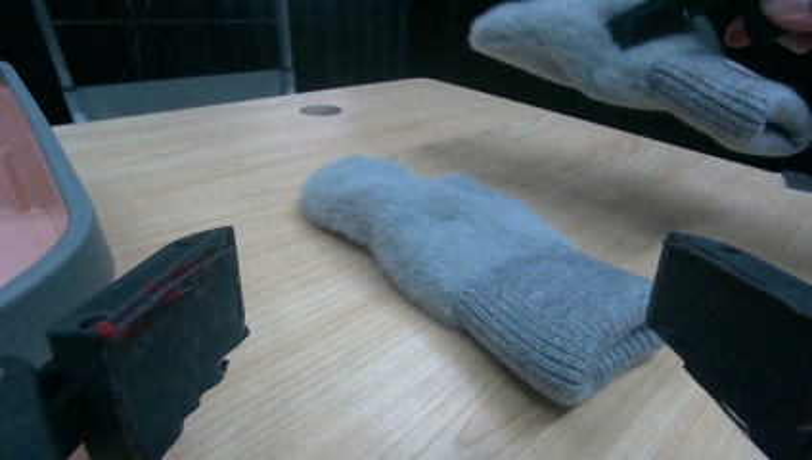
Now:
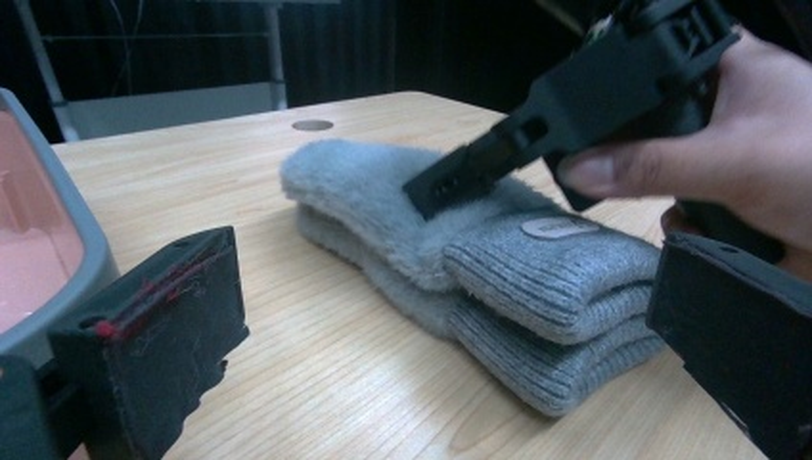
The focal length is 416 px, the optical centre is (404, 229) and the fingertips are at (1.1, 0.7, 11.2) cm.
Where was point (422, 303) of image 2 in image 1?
[429, 290]
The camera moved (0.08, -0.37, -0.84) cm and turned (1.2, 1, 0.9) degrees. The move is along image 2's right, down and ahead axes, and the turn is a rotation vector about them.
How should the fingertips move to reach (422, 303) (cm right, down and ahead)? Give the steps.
In image 1: (429, 290)
Lens distortion: small
Without the rotation = (429, 290) rotated by (-1.2, -1, -0.9) degrees = (423, 299)
Parallax in y = 299 - 303 = -4 px, too small to triangulate
Estimated depth ≈ 20.2 cm
Right of the camera = (x - centre x) · depth / focal length = (422 - 404) · 20.2 / 416 = 0.9 cm
Down from the camera = (y - centre y) · depth / focal length = (303 - 229) · 20.2 / 416 = 3.6 cm
Offset = (right, down, depth) - fingertips = (0.9, 3.6, 20.2) - (1.1, 0.7, 11.2) = (-0.2, 2.9, 9.0) cm
Between the fingers? no
